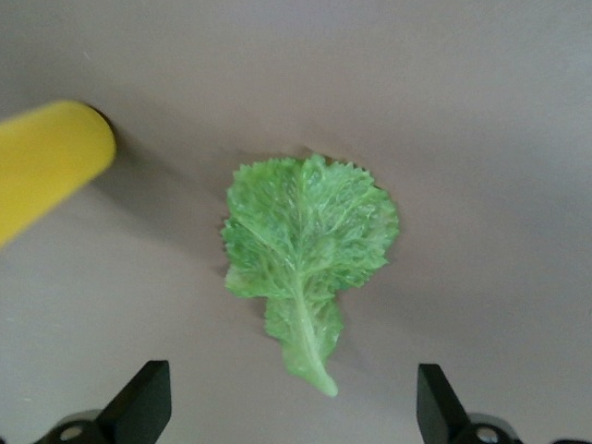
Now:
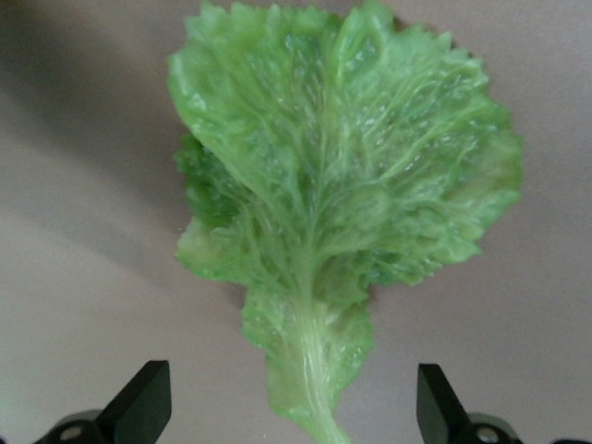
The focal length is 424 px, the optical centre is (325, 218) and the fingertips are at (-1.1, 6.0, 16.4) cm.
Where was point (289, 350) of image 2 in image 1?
[294, 332]
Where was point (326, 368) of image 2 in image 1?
[316, 340]
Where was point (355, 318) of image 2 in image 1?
[330, 310]
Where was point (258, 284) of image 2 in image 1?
[274, 294]
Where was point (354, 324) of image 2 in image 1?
[329, 314]
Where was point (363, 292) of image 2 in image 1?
[331, 294]
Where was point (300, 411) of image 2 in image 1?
[304, 368]
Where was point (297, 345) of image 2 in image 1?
[298, 328]
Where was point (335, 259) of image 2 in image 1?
[313, 276]
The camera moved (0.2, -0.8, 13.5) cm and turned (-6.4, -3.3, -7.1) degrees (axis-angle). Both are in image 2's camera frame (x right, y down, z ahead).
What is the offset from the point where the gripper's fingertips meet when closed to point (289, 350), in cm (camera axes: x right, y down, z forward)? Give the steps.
Same point in image 1: (294, 332)
Lens distortion: small
Corrected for the turn = (294, 332) rotated by (6.4, 3.3, 7.1) degrees = (308, 279)
Parallax in y = 279 - 350 = -71 px
Pixels from centre = 279 - 218 = 61 px
Depth = (focal length * move down - pixels from centre * move ahead) / parallax = (424 * (-0.8) - 61 * 13.5) / (-71) = (-339.2 - 823.5) / (-71) = -1162.7 / (-71) = 16.4 cm
Right of the camera = (x - centre x) * depth / focal length = (289 - 325) * 16.4 / 424 = -1.4 cm
Down from the camera = (y - centre y) * depth / focal length = (350 - 218) * 16.4 / 424 = 5.1 cm
From the fingertips = (right, down, depth) - fingertips = (-1.4, 5.1, 16.4) - (-1.1, 6.0, 16.4) = (-0.3, -0.9, 0.0) cm
Would the fingertips close on that exact spot? yes
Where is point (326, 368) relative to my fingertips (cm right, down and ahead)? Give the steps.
Same point in image 1: (316, 340)
Lens distortion: small
Corrected for the turn = (316, 340) rotated by (6.4, 3.3, 7.1) degrees = (329, 290)
Parallax in y = 290 - 368 = -78 px
Pixels from centre = 290 - 218 = 72 px
Depth = (focal length * move down - pixels from centre * move ahead) / parallax = (424 * (-0.8) - 72 * 13.5) / (-78) = (-339.2 - 972) / (-78) = -1311.2 / (-78) = 16.8 cm
Right of the camera = (x - centre x) * depth / focal length = (326 - 325) * 16.8 / 424 = 0.0 cm
Down from the camera = (y - centre y) * depth / focal length = (368 - 218) * 16.8 / 424 = 5.9 cm
From the fingertips = (right, down, depth) - fingertips = (0.0, 5.9, 16.8) - (-1.1, 6.0, 16.4) = (1.1, -0.1, 0.4) cm
Would the fingertips close on that exact spot? yes
